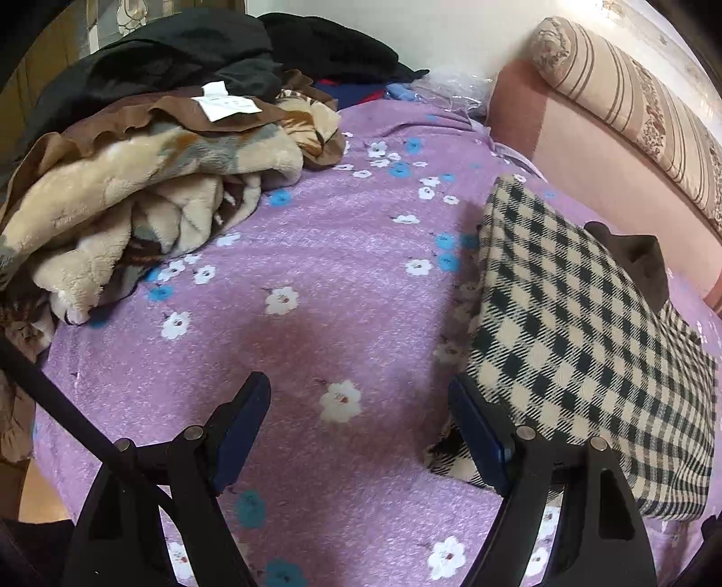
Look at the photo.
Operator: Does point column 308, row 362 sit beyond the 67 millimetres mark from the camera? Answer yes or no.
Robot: Yes.
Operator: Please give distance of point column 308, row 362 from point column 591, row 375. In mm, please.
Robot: About 186 millimetres.
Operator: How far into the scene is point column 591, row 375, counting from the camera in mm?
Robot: About 128 millimetres.
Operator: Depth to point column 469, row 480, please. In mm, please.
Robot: About 117 millimetres.
